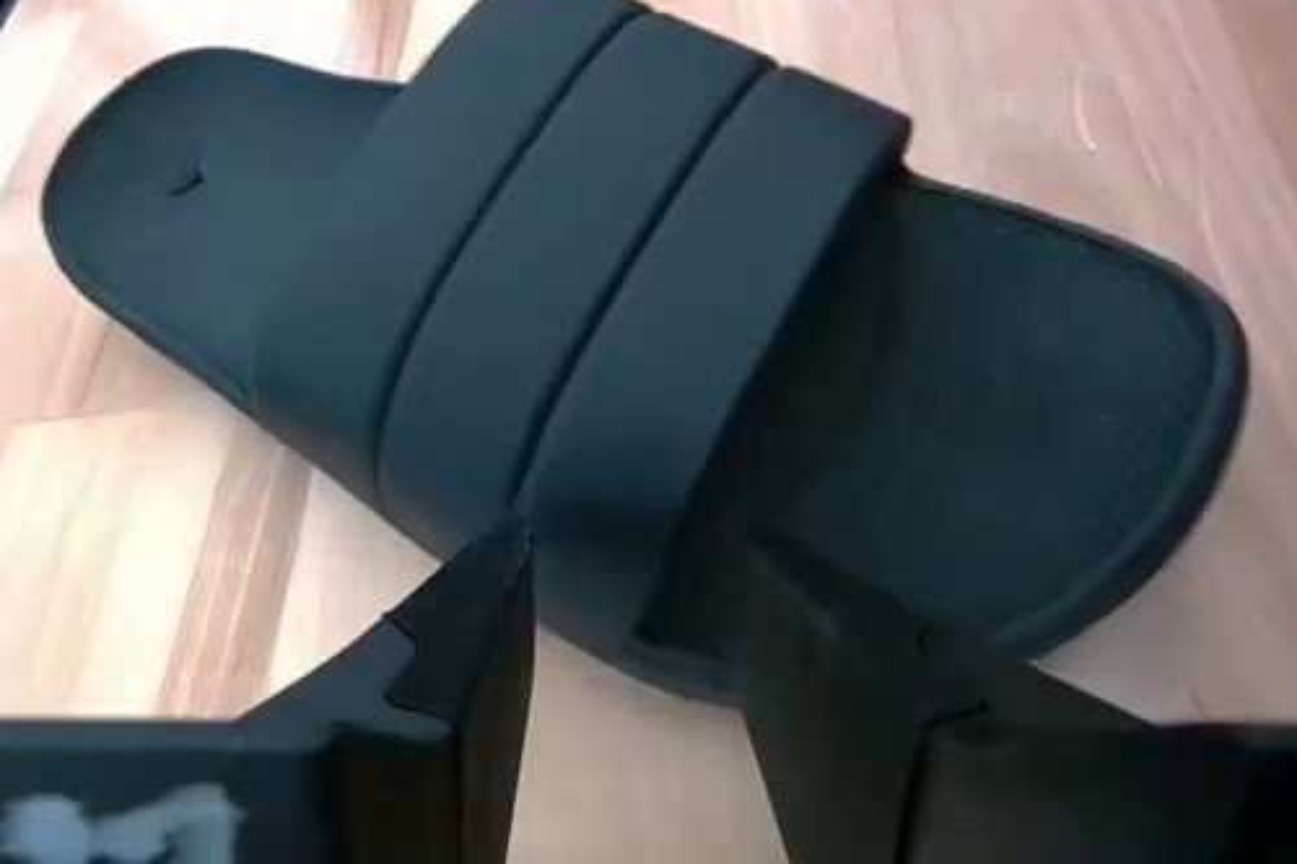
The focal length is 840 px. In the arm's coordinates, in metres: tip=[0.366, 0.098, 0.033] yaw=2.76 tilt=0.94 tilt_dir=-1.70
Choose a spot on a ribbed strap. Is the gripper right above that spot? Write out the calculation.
Ribbed strap: at (616, 320)
Going straight down, the gripper lands at: (623, 546)
Offset right in the picture ≈ 0.003 m
Offset up in the picture ≈ 0.027 m
Picture right, in the arm's axes = (cos(yaw), sin(yaw)) = (cos(2.76), sin(2.76)) = (-0.928, 0.372)
Picture up, in the arm's axes = (-sin(yaw), cos(yaw)) = (-0.372, -0.928)
Move = offset right * picture right + offset up * picture up = 0.003 * (-0.928, 0.372) + 0.027 * (-0.372, -0.928) = (-0.013, -0.024) m
Target = tip + move = (0.366, 0.098) + (-0.013, -0.024) = (0.353, 0.074) m
Length of the move = sqrt((-0.013)^2 + (-0.024)^2) = 0.027 m
Lined up (within 0.02 m)? 0.027 >= 0.02, so no
